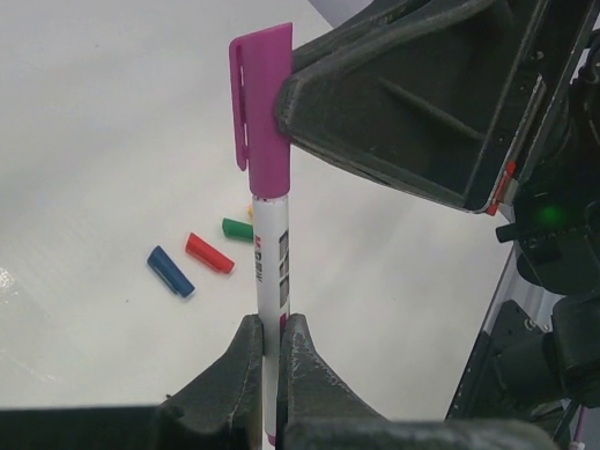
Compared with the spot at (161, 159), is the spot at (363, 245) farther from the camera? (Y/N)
Y
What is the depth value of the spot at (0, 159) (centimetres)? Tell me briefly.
Close to 30.5 cm.
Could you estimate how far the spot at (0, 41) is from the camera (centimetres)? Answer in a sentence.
I'd estimate 34.9 cm.
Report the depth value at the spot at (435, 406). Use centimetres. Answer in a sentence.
Its depth is about 40.0 cm.
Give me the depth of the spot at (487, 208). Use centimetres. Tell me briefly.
Roughly 15.3 cm.
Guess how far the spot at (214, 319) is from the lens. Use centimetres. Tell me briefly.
Around 33.0 cm.
